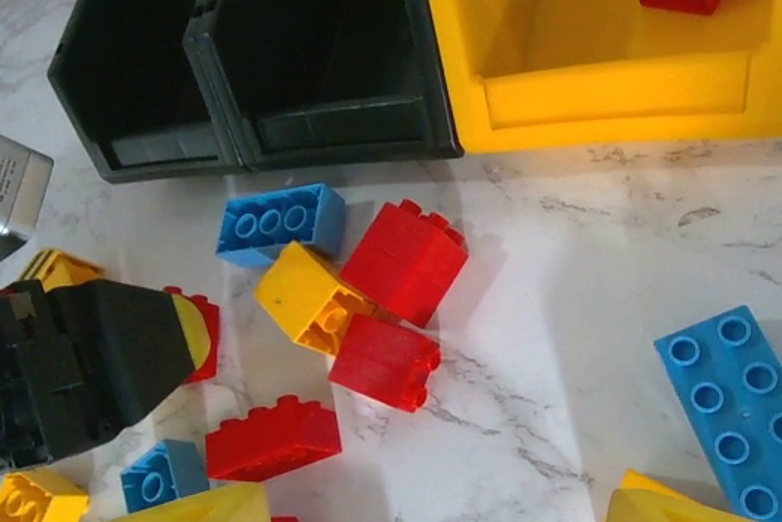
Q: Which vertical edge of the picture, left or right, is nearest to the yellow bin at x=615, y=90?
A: right
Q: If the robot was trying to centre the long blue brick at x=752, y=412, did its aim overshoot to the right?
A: no
